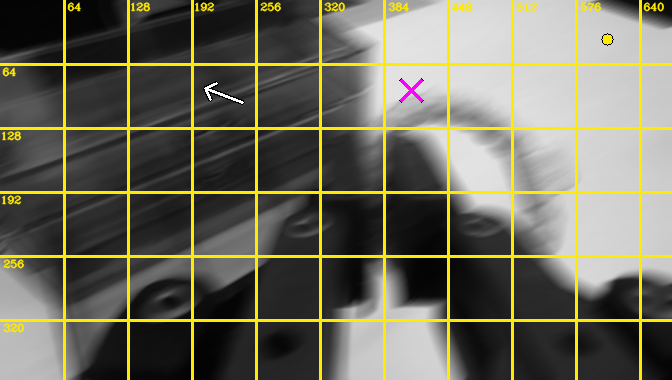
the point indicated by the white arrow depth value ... 33.3 centimeters
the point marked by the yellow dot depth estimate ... 48.8 centimeters
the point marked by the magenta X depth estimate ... 41.6 centimeters
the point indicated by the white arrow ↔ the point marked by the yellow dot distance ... 49.2 centimeters
